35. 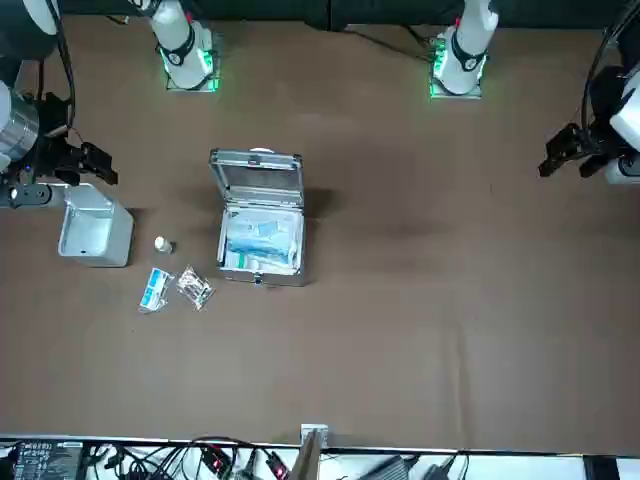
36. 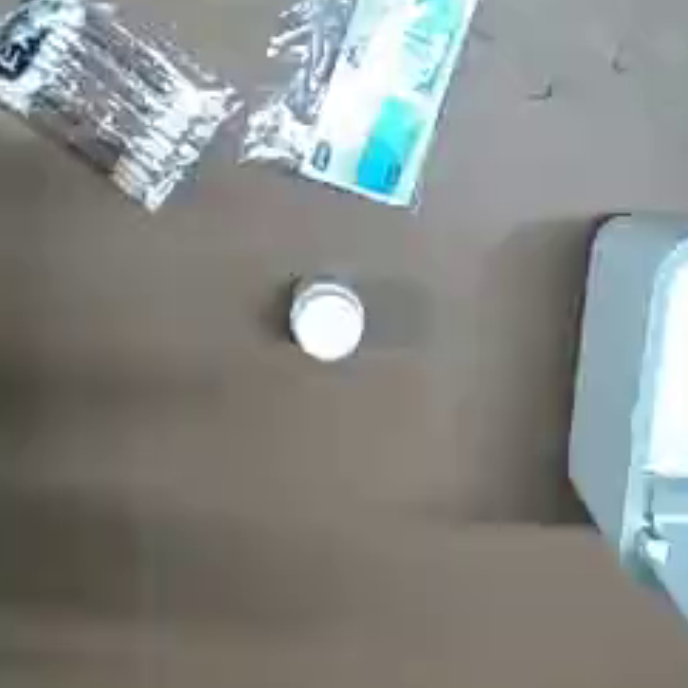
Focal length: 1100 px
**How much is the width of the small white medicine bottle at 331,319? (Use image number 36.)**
Approximately 3.4 cm

